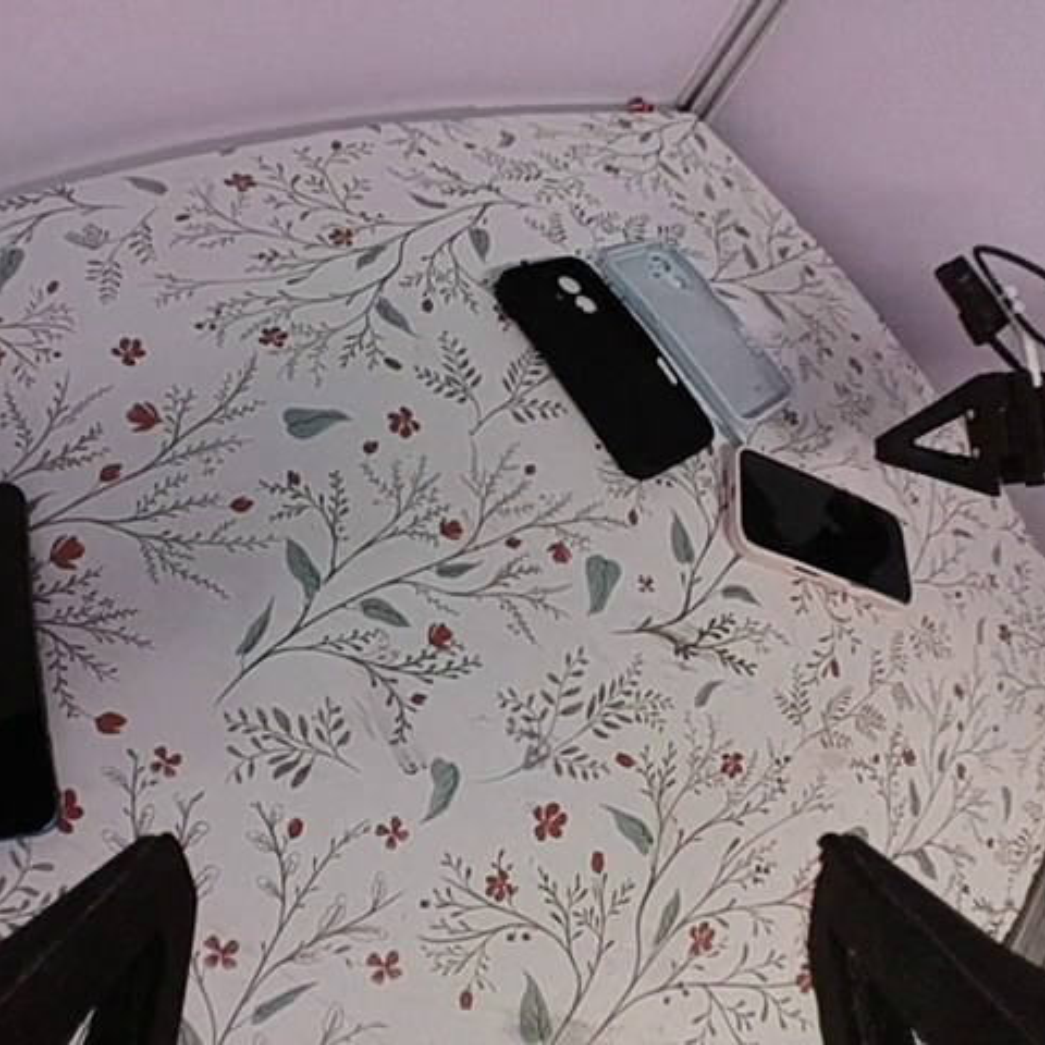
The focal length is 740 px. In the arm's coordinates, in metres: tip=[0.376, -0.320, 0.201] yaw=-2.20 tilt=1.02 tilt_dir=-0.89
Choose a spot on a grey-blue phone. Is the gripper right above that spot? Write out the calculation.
Grey-blue phone: at (728, 371)
Spot straight below the gripper: (308, 889)
Error right in the picture: about 0.238 m
Error up in the picture: about 0.315 m
Picture right, in the arm's axes = (cos(yaw), sin(yaw)) = (cos(-2.20), sin(-2.20)) = (-0.589, -0.808)
Picture up, in the arm's axes = (-sin(yaw), cos(yaw)) = (0.808, -0.589)
Move = error right * picture right + error up * picture up = 0.238 * (-0.589, -0.808) + 0.315 * (0.808, -0.589) = (0.114, -0.378) m
New position = tip + move = (0.376, -0.320) + (0.114, -0.378) = (0.490, -0.698) m
Distance to move = sqrt(0.114^2 + (-0.378)^2) = 0.395 m
Lined up (within 0.02 m)? 0.395 >= 0.02, so no
